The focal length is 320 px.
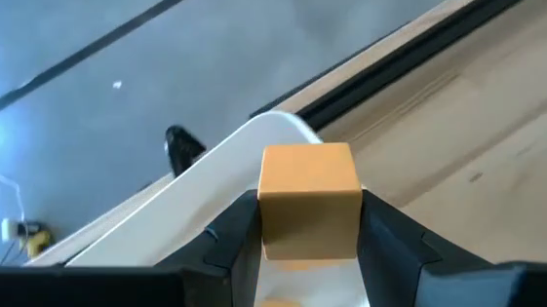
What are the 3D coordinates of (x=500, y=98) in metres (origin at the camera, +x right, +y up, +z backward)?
(0.200, 0.048, -0.271)

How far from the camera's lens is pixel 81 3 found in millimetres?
1686

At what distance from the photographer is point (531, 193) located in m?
0.24

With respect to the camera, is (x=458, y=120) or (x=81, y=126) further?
(x=81, y=126)

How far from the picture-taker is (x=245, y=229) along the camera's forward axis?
0.07m

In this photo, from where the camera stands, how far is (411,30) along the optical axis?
0.969 feet

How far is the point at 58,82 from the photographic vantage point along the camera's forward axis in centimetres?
153.8

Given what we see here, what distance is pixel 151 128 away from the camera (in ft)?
4.44

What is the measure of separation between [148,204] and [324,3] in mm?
1425

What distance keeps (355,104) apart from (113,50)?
62.39 inches

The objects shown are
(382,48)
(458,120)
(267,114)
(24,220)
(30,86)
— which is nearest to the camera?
(267,114)

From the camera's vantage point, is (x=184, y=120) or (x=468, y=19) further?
(x=184, y=120)

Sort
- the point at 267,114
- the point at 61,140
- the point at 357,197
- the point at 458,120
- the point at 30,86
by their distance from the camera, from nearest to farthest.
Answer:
1. the point at 357,197
2. the point at 267,114
3. the point at 458,120
4. the point at 61,140
5. the point at 30,86

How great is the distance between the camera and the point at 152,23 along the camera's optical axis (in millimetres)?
1556

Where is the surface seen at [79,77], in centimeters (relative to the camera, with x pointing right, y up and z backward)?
(-93.3, 36.6, -152.2)

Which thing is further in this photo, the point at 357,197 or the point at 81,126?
the point at 81,126

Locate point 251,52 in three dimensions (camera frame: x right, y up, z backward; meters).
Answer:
(-0.098, 0.448, -1.394)

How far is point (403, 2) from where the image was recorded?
1337mm

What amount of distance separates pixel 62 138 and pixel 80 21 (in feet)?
2.17

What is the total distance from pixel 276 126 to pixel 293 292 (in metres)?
0.13

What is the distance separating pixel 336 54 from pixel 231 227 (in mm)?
1335

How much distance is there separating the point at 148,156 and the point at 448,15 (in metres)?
1.24

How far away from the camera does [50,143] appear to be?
142.5 centimetres
